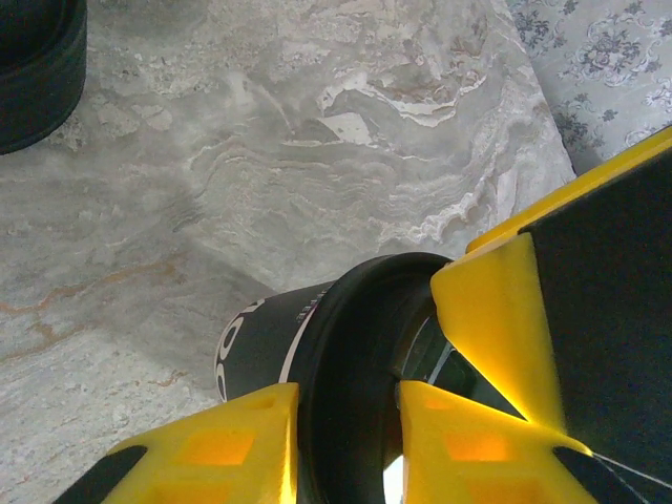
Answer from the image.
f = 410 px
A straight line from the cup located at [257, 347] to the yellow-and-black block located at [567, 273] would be 10.6 cm long.
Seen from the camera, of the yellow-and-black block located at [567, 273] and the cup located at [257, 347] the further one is the cup.
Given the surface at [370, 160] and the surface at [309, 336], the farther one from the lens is the surface at [370, 160].
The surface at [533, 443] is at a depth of 6.3 cm.
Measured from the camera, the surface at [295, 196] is 22.7 cm away.
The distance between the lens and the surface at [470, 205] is 31.0 cm.
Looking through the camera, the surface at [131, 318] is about 17.7 cm away.
